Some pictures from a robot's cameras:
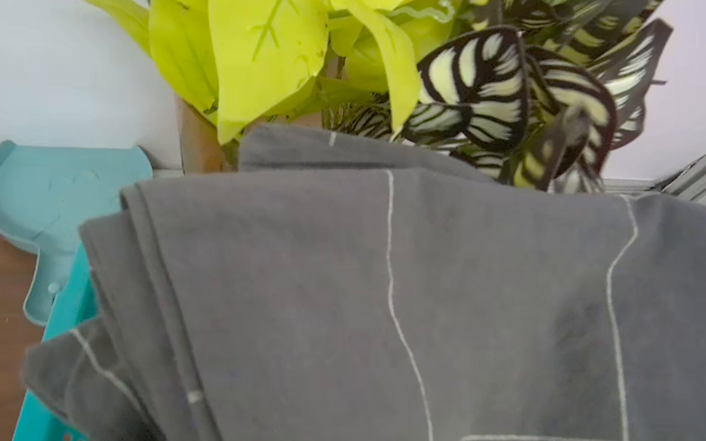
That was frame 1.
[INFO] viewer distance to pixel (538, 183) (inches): 7.0
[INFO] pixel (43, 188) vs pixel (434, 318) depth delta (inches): 9.1
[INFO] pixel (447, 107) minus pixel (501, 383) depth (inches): 2.0
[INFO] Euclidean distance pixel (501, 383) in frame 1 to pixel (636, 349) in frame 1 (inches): 1.9
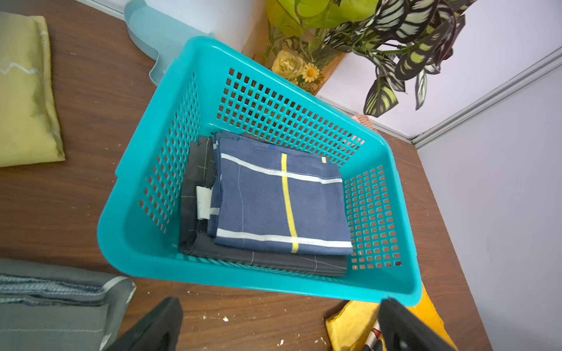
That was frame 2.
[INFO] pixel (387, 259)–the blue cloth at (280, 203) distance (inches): 7.1
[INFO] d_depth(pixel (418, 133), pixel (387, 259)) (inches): 17.1
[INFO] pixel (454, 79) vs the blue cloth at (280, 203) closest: blue cloth at (280, 203)
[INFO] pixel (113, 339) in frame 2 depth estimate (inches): 7.3
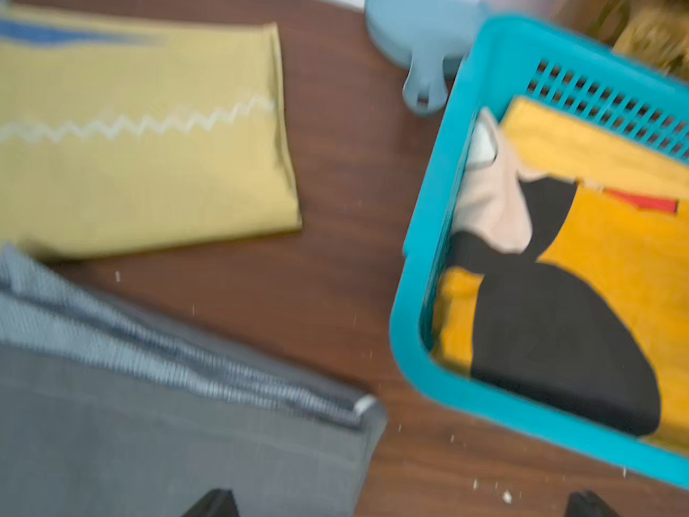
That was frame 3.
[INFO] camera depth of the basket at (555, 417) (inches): 5.9
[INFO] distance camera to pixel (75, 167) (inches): 11.9
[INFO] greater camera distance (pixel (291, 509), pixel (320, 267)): pixel (320, 267)
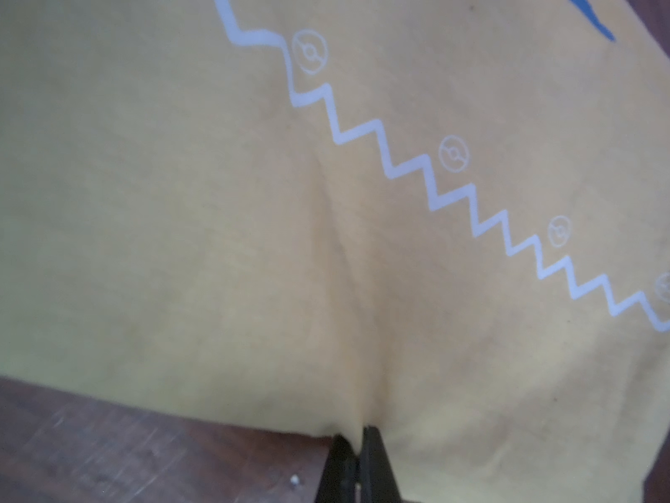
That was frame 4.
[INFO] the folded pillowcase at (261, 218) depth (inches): 3.6
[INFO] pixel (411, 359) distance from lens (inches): 3.9
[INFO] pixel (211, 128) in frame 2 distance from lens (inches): 12.4
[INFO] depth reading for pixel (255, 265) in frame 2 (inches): 9.4
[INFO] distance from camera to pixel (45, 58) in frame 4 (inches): 3.3
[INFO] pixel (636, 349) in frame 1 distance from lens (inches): 5.7
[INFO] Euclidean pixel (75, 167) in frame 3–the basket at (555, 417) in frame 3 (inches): 13.9
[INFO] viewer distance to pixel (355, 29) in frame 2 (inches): 9.8
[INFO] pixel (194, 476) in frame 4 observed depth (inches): 3.6
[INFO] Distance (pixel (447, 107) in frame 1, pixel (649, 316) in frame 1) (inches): 3.8
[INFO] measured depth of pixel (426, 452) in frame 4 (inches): 3.8
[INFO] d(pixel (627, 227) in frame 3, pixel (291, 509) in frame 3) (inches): 12.5
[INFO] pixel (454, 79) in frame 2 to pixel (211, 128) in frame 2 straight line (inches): 25.6
